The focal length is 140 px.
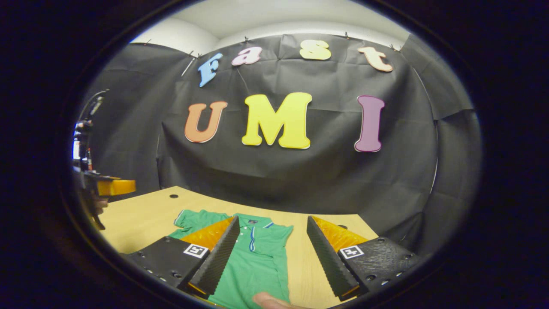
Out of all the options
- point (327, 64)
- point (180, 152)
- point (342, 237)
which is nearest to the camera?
point (342, 237)

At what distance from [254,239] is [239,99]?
773 millimetres

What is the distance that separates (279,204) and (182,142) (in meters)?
0.753

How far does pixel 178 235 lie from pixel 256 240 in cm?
27.4

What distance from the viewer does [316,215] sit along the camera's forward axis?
59.8cm

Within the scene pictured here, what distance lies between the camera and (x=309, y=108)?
1.954 ft

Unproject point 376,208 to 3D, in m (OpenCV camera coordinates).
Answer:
(0.515, 0.289, 0.508)

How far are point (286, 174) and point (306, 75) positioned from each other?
1.967 ft

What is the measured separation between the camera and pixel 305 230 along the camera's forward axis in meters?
0.456

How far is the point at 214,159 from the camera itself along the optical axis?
714 millimetres

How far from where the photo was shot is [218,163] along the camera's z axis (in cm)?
71.0

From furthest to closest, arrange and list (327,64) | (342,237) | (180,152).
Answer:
(180,152) → (327,64) → (342,237)

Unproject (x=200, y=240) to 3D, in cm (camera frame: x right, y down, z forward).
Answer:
(-6.0, 7.6, 7.9)

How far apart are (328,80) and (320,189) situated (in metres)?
0.624

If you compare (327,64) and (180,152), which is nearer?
(327,64)

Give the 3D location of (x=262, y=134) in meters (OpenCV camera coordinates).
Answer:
(-0.063, -0.133, 0.661)

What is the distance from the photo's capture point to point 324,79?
0.572m

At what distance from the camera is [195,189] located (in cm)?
78.2

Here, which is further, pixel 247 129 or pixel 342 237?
pixel 247 129

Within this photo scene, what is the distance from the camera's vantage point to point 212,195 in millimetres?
756

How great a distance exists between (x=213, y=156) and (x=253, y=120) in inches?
12.47

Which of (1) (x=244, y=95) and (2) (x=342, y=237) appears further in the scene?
(1) (x=244, y=95)

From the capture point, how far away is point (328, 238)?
89 mm
